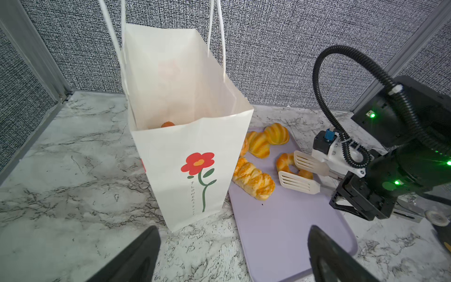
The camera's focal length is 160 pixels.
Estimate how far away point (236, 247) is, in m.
0.311
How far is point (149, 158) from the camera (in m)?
0.141
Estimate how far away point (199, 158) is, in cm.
17.3
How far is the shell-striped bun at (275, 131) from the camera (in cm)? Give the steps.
Actual size: about 6.6 cm
Edge pixels: (272, 124), (281, 144)
Apparent size = sqrt((281 - 272)^2 + (144 - 124)^2) = 22 px
Depth = focal length * actual size / apparent size = 160 * 6.6 / 22 = 48.0 cm
